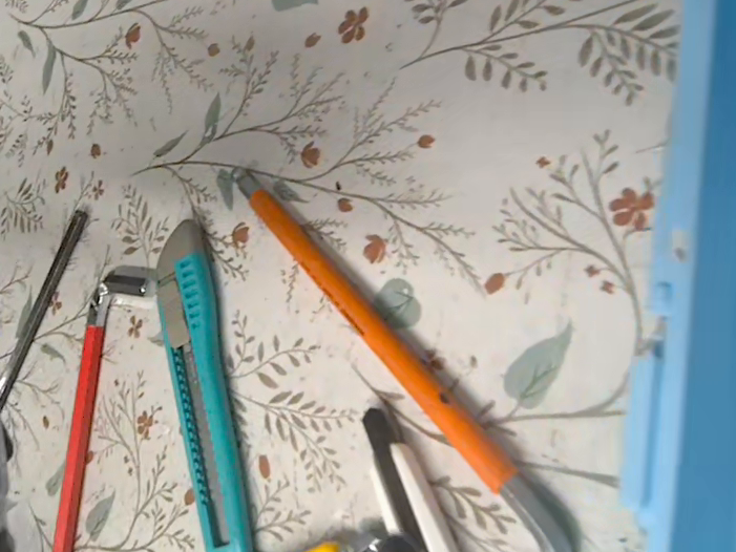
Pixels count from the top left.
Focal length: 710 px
Tell me the distance between the camera and pixel 70,239. I need it in inches. Along the camera's viewing axis, pixel 70,239 is 16.7 in out.
Tell me the distance between the camera and pixel 192,209. I need it in inches. Along the camera's viewing axis, pixel 192,209 is 14.7 in out.
Tell me the distance between the camera and pixel 251,76. I need it in inches. Along the camera's viewing axis, pixel 251,76 is 14.2 in out.
Tell me the distance between the camera and pixel 28,344. I need it in inches. Along the camera's viewing axis, pixel 28,344 is 17.3 in out.
Tell me the distance between the camera and pixel 112,444. I need it in inches. Along the camera's viewing axis, pixel 112,444 is 15.2 in out.
Tell me the distance between the camera and pixel 487,351. I need it in inches. Along the camera's viewing axis, pixel 487,351 is 11.1 in out.
Measure how far pixel 2,36 and pixel 192,209 are from each other. I need it in inches. From pixel 2,36 to pixel 192,209 it is 11.6 in.
